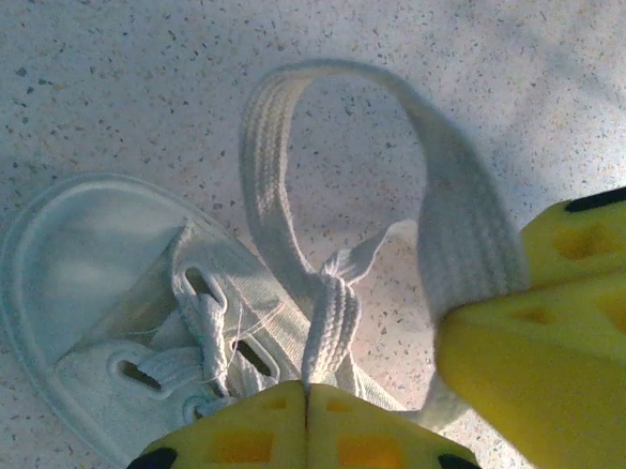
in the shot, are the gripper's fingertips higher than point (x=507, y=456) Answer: Yes.
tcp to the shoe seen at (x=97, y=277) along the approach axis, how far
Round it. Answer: Around 5 cm forward.
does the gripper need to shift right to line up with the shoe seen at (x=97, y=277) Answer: No.
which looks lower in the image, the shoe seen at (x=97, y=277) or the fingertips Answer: The fingertips are lower in the image.
